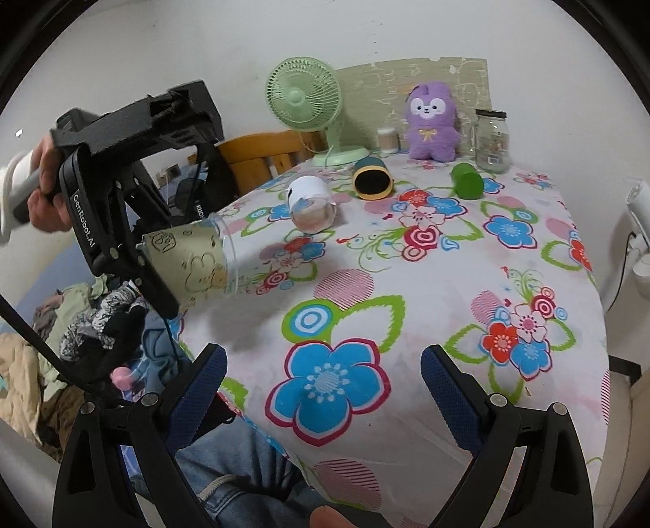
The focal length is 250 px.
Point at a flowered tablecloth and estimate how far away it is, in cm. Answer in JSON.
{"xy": [406, 284], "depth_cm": 23.2}
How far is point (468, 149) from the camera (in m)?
0.527
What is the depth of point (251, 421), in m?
0.162
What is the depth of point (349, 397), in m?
0.160
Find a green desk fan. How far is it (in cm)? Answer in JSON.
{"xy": [305, 94], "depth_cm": 48.7}
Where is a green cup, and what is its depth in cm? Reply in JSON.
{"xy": [467, 181], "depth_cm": 32.4}
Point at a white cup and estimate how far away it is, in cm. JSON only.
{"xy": [311, 203], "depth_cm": 31.3}
